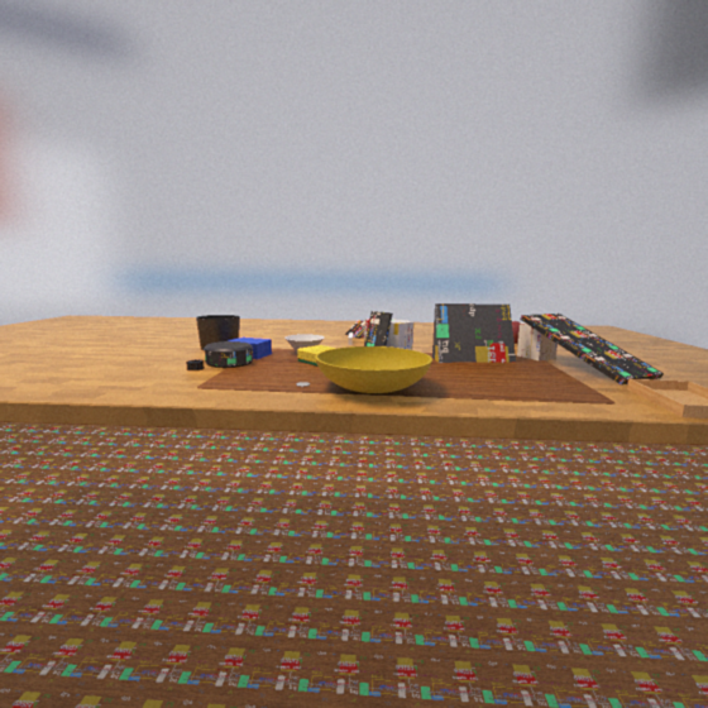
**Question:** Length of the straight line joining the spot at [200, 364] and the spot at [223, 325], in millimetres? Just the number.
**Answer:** 172

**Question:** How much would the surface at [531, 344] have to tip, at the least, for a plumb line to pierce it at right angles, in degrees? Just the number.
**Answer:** 90

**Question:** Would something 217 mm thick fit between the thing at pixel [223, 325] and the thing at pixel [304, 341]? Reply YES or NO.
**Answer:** NO.

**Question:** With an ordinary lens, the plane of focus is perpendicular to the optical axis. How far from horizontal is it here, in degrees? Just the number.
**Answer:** 79

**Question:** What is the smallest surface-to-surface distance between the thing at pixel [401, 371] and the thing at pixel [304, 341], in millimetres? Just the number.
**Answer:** 154

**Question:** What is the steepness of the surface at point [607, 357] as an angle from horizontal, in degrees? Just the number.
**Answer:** 20

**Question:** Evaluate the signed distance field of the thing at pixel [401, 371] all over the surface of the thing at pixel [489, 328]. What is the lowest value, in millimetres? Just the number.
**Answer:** 139

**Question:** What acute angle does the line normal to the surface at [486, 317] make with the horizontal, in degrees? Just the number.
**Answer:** 23

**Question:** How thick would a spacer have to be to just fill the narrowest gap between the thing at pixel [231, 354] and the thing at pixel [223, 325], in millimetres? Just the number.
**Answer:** 80

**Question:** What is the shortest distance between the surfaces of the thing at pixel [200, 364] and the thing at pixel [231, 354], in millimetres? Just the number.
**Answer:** 8

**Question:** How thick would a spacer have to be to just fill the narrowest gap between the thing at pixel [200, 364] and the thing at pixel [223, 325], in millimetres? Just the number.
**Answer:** 143

